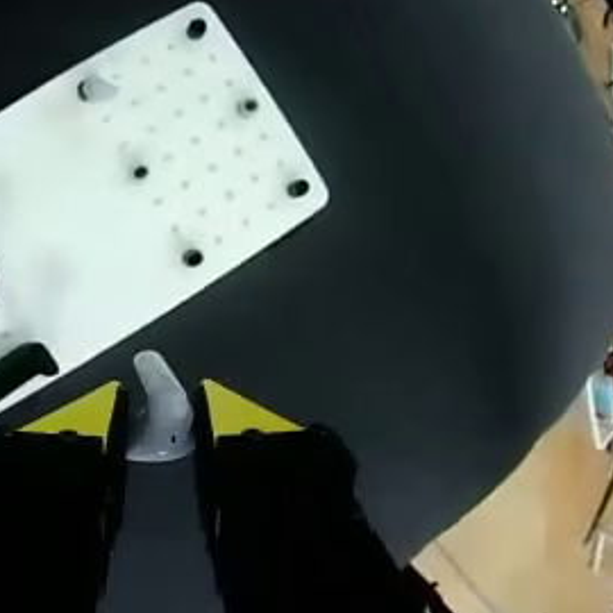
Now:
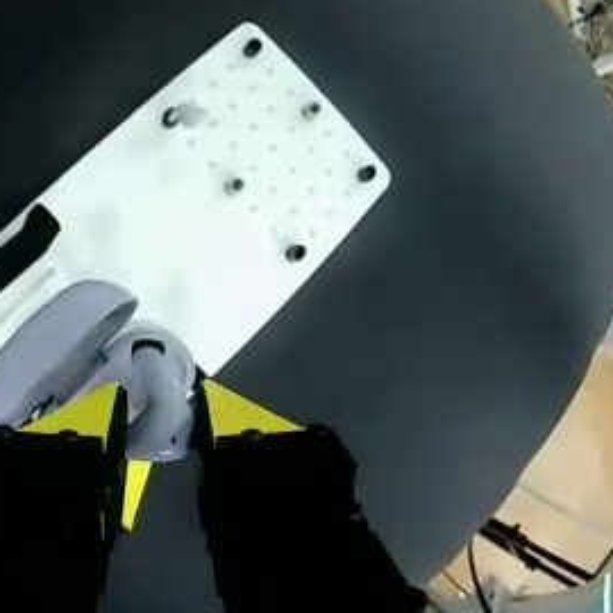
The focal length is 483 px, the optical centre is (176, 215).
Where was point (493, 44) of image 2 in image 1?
[494, 76]
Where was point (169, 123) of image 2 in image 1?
[84, 95]
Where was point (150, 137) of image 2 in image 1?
[67, 106]
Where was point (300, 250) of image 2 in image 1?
[198, 257]
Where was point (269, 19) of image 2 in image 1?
[226, 2]
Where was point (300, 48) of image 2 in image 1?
[254, 40]
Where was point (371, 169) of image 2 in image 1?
[304, 184]
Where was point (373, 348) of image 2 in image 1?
[267, 378]
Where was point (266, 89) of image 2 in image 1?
[203, 76]
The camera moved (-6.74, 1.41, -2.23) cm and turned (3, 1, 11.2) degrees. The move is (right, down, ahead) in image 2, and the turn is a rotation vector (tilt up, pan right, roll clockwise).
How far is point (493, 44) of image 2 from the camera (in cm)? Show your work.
Same point in image 1: (494, 76)
Lens distortion: too large to triangulate
Depth ≈ 37.7 cm
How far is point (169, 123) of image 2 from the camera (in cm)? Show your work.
Same point in image 1: (84, 95)
Lens distortion: small
Without the rotation = (84, 95) rotated by (-3, -1, -11.2) degrees = (57, 142)
Disparity in x = 57 − 169 = -112 px
Pixels from centre = 57 − 176 = -119 px
Depth = (focal length × move right − pixels from centre × move ahead) / disparity = (483 × (-6.74) − (-119) × (-2.23)) / (-112) = (-3255.42 − 265.37) / (-112) = -3520.79 / (-112) = 31.4 cm
